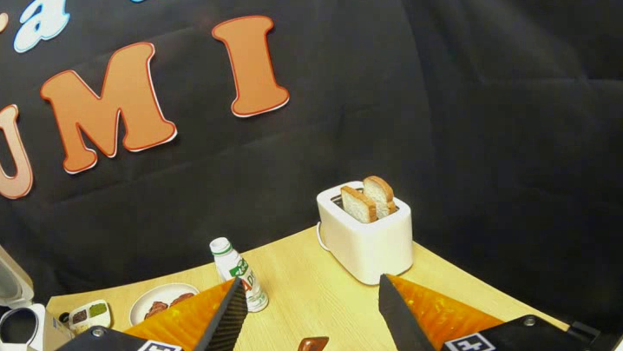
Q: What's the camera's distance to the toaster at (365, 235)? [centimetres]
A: 41.8 cm.
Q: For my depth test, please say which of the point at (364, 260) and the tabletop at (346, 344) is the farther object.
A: The point at (364, 260).
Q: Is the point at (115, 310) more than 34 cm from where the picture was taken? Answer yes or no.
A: Yes.
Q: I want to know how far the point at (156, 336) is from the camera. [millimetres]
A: 76 mm.
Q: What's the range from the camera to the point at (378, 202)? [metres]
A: 0.453 m.
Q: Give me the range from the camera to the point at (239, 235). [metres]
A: 0.779 m.
